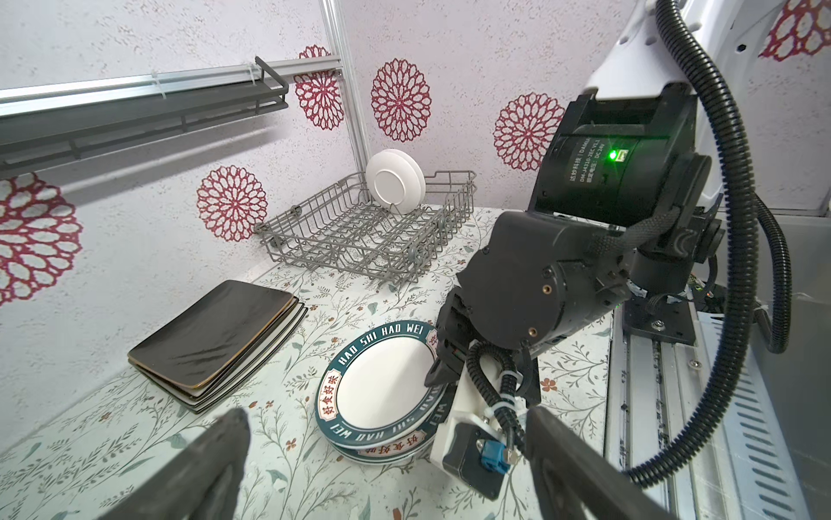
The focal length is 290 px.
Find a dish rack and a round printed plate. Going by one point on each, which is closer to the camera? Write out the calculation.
Dish rack: pixel (339, 219), depth ≈ 92.5 cm
Round printed plate: pixel (376, 401), depth ≈ 37.0 cm
Depths: 37.0 < 92.5
Closer: round printed plate
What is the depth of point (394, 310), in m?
0.529
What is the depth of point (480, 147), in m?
0.800
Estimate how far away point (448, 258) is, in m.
0.633
